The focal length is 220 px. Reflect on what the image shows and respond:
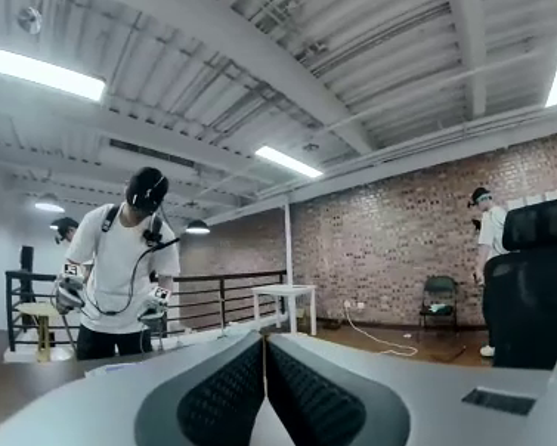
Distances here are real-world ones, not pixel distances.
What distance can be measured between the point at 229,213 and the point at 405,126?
173.60 inches

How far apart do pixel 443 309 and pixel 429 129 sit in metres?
2.678

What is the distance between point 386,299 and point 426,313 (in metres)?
0.765

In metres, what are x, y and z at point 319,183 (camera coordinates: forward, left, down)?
(4.251, -0.808, -0.761)

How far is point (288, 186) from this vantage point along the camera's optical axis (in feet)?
14.585

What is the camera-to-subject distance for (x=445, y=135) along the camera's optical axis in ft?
8.390

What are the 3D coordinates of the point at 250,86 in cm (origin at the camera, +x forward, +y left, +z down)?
(217.1, 29.4, -149.6)

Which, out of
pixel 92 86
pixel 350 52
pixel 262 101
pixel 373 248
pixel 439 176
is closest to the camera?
pixel 92 86

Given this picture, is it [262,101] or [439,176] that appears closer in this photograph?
[262,101]

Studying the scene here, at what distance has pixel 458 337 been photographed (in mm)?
2245

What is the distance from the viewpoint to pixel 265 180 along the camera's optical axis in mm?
4162

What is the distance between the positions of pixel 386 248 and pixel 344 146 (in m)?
1.808

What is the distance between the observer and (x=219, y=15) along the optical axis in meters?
1.183

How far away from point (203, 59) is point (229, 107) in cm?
76.5

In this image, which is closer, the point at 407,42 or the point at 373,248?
the point at 407,42

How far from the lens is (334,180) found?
159.62 inches

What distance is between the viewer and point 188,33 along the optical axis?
3.787ft

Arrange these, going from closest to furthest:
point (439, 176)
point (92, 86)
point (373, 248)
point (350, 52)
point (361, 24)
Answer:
point (92, 86), point (361, 24), point (350, 52), point (439, 176), point (373, 248)

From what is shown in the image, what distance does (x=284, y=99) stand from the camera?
241.4cm

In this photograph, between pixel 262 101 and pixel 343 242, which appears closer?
pixel 262 101

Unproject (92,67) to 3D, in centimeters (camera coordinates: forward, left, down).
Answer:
(149.7, 185.4, -156.5)

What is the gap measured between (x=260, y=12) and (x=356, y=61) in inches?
42.06

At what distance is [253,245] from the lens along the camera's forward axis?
17.355ft
